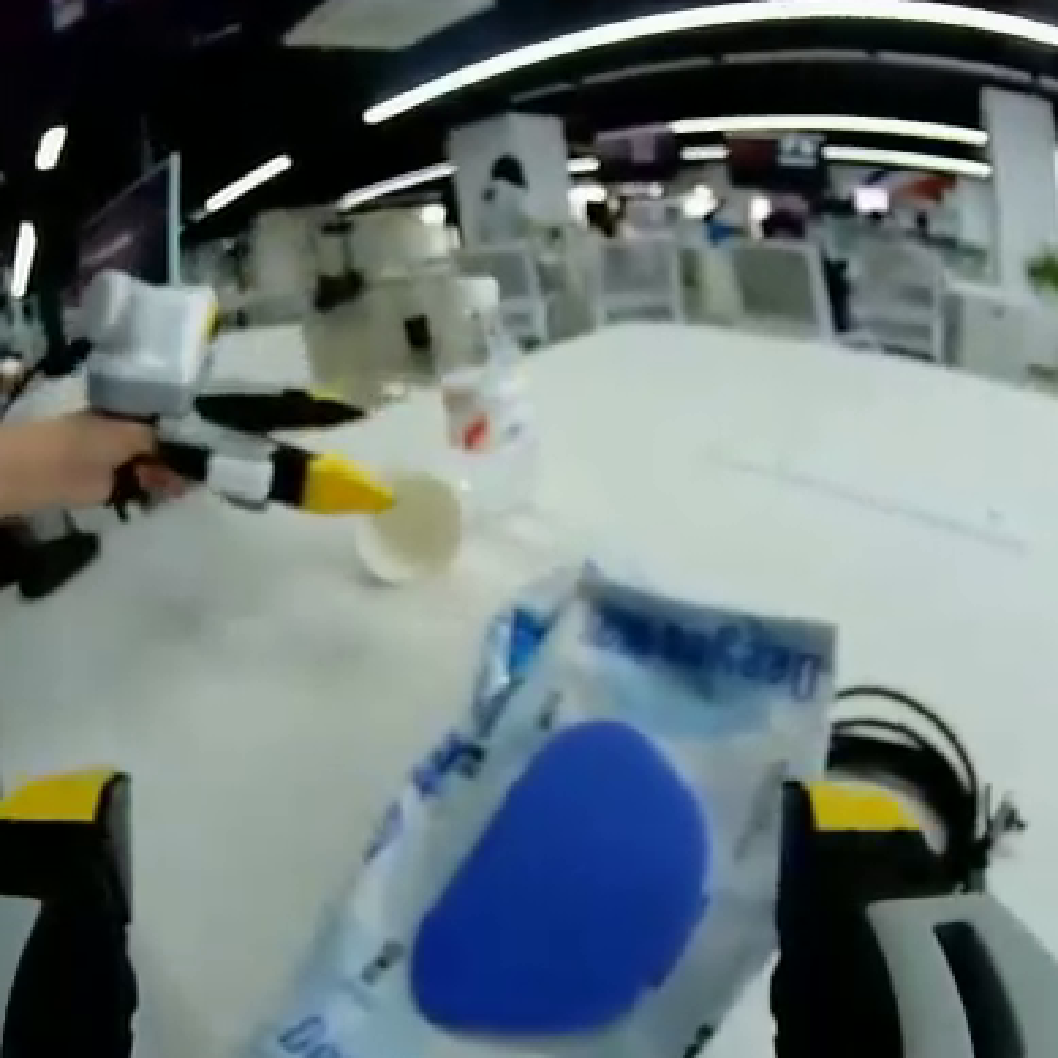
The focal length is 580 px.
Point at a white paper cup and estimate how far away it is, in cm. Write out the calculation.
Location: (409, 539)
Opposite edges: (410, 474), (410, 580)
Apparent size = 580 - 474 = 106 px
Real size ≈ 7.0 cm
Distance from the camera = focal length · real size / apparent size = 580 · 7.0 / 106 = 38.3 cm
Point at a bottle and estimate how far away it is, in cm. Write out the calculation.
Location: (488, 409)
Opposite edges: (443, 404), (527, 392)
Apparent size = √((527 - 443)² + (404 - 392)²) = 85 px
Real size ≈ 5.6 cm
Distance from the camera = focal length · real size / apparent size = 580 · 5.6 / 85 = 38.2 cm
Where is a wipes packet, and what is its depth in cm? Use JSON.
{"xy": [730, 689], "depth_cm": 16.6}
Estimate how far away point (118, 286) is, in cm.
23.7
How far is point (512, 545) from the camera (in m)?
0.398
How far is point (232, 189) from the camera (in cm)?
437.2
